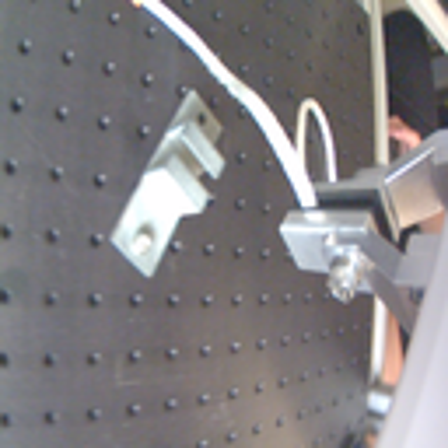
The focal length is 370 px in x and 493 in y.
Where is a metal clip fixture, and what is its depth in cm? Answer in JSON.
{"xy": [169, 190], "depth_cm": 20.6}
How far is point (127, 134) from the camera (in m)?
0.209
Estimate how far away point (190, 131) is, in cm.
20.2
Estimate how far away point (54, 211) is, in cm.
18.4
